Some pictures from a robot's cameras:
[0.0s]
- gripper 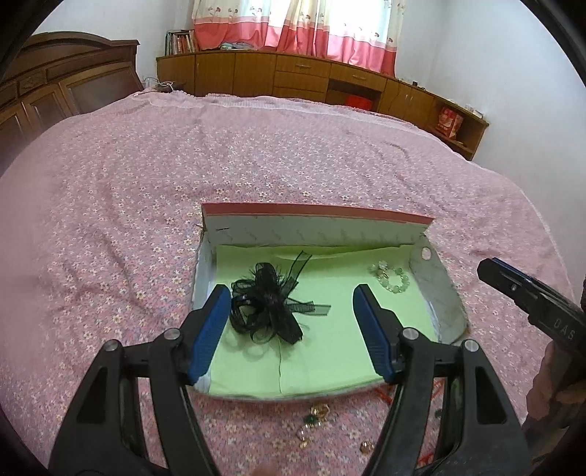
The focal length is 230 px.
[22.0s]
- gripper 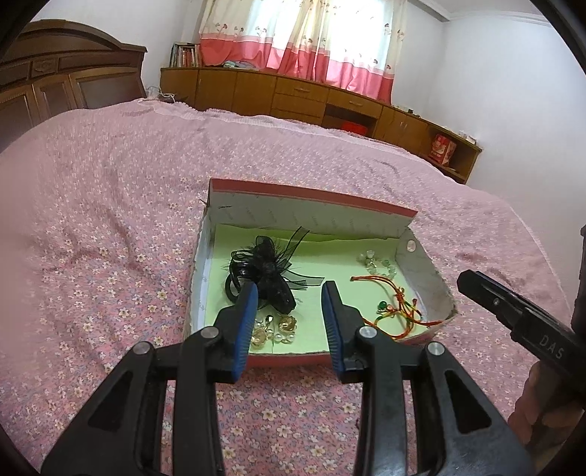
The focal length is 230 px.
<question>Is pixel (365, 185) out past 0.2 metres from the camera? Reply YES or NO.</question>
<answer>YES</answer>
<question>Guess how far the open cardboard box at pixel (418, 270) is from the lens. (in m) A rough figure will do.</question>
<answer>0.29 metres or so.</answer>
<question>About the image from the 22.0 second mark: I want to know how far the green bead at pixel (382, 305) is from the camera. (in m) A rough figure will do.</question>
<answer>About 0.25 metres.</answer>
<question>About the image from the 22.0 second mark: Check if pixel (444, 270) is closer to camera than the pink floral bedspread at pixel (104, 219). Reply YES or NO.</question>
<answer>NO</answer>
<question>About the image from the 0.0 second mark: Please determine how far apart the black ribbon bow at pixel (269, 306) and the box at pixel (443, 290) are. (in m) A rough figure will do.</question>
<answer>Close to 0.22 metres.</answer>
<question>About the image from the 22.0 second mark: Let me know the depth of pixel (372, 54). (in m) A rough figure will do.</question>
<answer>I'd estimate 2.21 metres.</answer>
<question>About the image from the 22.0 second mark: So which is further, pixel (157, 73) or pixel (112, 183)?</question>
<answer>Pixel (157, 73) sits farther back.</answer>
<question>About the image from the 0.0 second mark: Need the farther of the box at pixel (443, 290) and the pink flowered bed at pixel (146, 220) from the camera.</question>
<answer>It's the pink flowered bed.</answer>
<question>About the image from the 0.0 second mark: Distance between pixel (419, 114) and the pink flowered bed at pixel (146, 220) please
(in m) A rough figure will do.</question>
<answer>2.95 metres or so.</answer>
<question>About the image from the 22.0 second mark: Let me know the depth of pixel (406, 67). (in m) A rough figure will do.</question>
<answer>2.35 metres or so.</answer>
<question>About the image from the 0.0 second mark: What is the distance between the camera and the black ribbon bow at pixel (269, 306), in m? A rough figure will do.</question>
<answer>Maybe 0.19 metres.</answer>
